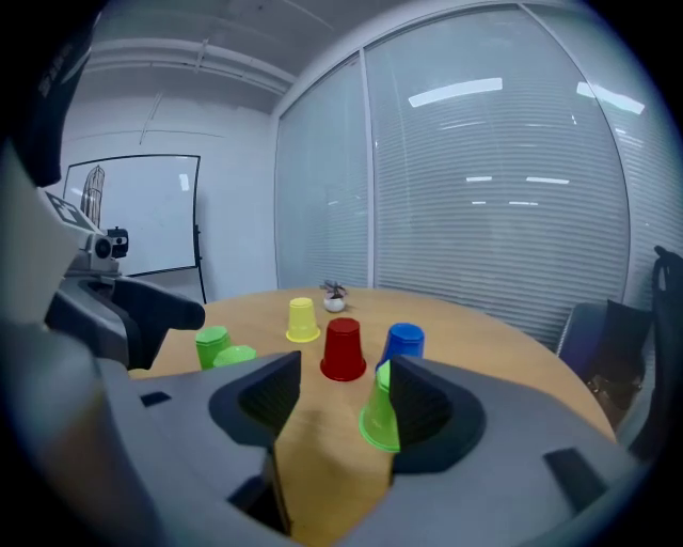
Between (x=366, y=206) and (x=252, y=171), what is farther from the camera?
(x=252, y=171)

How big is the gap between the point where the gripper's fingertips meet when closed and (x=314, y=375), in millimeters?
156

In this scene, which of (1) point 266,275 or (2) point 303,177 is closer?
(2) point 303,177

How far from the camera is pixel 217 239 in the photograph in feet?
3.950

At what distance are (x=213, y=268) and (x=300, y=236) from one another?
2.868ft

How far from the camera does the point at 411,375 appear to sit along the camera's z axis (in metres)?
0.072

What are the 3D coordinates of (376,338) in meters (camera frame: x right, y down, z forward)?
(0.067, 0.136, 0.324)

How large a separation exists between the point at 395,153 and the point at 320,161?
0.532 m

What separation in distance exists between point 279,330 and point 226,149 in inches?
71.87

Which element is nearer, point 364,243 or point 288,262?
point 364,243

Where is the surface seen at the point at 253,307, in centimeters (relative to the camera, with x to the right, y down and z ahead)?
(-30.1, 11.1, 48.5)

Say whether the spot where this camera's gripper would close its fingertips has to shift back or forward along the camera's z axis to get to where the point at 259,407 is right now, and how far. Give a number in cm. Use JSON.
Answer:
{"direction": "back", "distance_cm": 5.6}

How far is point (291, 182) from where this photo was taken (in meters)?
1.177

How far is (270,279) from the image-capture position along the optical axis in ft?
4.973

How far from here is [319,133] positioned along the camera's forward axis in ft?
2.987

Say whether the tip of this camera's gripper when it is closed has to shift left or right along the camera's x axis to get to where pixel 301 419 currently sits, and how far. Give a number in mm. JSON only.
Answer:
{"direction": "left", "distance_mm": 43}

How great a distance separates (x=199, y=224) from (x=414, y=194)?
1.636 metres

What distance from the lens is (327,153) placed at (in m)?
0.888

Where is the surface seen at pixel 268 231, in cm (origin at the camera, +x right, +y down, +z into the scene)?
(-73.7, -40.9, 144.8)

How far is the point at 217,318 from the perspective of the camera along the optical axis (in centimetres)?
37.8

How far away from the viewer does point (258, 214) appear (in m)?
1.375

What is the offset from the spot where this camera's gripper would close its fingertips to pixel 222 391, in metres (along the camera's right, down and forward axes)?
(-0.036, -0.012, -0.066)

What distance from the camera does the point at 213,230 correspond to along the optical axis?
1176 mm

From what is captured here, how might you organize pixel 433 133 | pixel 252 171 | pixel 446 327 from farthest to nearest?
pixel 252 171, pixel 433 133, pixel 446 327

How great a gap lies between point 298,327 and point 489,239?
65.2 centimetres

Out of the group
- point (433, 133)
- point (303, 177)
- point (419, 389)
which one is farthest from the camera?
point (303, 177)

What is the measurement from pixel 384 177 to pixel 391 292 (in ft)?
1.749
